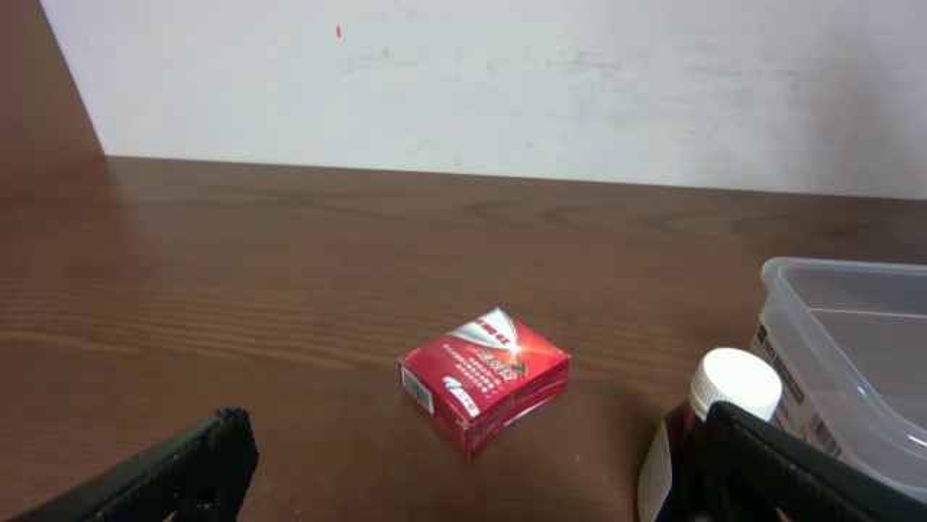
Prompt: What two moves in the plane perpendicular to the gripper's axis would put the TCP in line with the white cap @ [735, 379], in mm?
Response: Go 106 millimetres right and 50 millimetres down.

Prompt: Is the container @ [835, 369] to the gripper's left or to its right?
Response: From what I can see, right.

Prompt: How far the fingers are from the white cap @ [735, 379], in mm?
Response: I estimate 139 millimetres.

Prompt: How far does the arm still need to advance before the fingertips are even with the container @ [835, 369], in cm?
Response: Looks like 10.6 centimetres.

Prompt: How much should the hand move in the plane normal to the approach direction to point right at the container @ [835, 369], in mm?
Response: You'd move 175 millimetres right and 70 millimetres down.

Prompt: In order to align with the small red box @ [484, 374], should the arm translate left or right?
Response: My answer: right.

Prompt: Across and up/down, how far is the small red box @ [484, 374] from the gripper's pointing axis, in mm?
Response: It's 11 millimetres right and 111 millimetres down.

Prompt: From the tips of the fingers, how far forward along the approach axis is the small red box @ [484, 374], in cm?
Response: Roughly 15.1 centimetres ahead of the tips.

